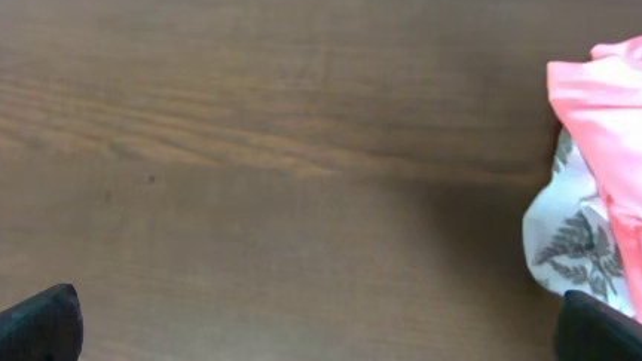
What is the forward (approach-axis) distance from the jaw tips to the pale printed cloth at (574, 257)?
Approx. 0.193 m
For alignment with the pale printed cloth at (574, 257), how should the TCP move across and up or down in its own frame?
Right by 0.172 m; down by 0.128 m
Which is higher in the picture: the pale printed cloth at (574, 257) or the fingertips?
The pale printed cloth at (574, 257)
